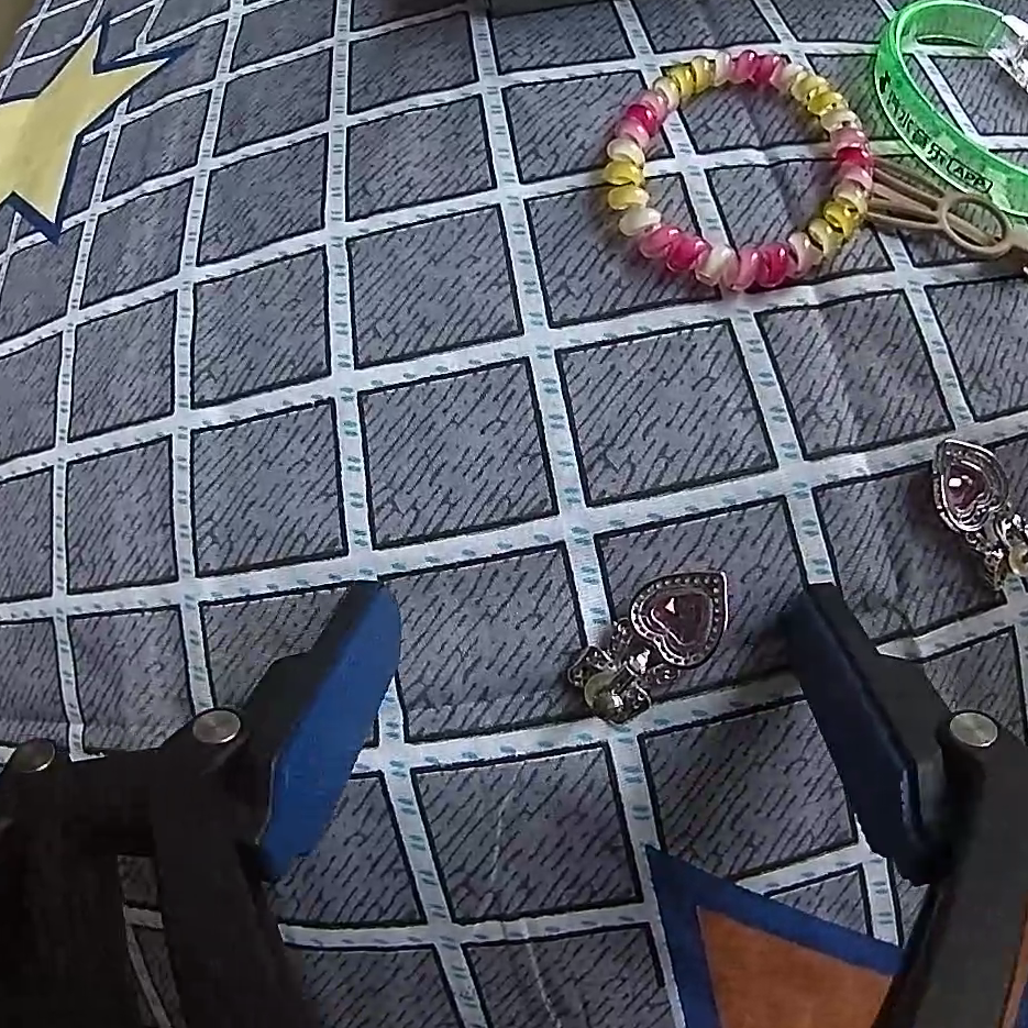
1. To reach the grey checked cloth at <410, 432>, does the heart earring need to go left or right, judging by the image?
left
2. Toward the grey checked cloth at <410, 432>, does the heart earring need to move up or down in the image?
up
